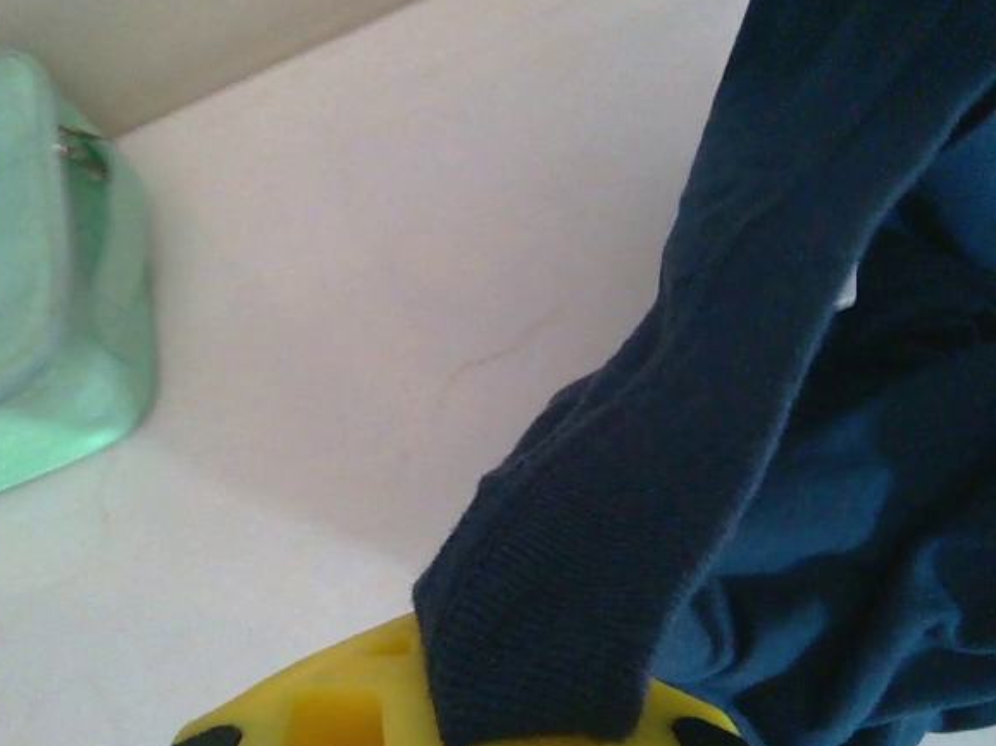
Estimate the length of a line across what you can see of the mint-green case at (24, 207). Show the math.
True size ≈ 26.9 cm
Edges: (24, 55), (24, 479)
Apparent size = 479 − 55 = 424 px
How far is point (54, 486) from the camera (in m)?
0.414
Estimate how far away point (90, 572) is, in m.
0.387
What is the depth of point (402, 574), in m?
0.344
